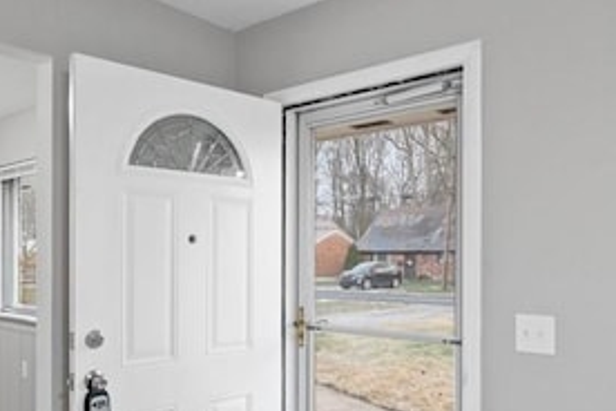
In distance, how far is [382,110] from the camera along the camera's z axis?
249 cm

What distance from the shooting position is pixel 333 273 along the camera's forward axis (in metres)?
2.63

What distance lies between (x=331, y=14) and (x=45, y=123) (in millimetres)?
1206

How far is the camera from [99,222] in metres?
2.07

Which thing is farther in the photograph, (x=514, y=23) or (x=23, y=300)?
(x=23, y=300)

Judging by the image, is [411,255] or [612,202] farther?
[411,255]

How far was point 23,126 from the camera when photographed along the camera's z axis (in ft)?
14.6

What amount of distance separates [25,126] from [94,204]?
276cm

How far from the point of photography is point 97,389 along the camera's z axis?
78.0 inches

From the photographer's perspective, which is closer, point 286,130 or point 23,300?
point 286,130

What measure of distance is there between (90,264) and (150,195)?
34 centimetres

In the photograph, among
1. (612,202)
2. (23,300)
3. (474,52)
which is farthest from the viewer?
(23,300)

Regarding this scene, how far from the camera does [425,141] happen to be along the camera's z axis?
7.93 ft

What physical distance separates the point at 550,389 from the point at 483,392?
23 centimetres

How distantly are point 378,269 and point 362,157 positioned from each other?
19.2 inches

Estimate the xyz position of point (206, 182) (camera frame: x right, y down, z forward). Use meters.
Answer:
(-0.40, -0.08, 2.39)

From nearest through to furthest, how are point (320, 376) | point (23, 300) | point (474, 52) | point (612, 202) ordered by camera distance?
point (612, 202), point (474, 52), point (320, 376), point (23, 300)

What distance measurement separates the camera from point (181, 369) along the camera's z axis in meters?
2.26

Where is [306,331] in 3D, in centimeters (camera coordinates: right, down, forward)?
(0, 58, 268)

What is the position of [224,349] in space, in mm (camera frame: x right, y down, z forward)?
(-341, 598, 2411)

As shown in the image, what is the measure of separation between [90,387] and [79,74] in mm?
1046

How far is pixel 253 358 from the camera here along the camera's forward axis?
2.51 metres

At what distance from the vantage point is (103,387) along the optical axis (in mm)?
2005
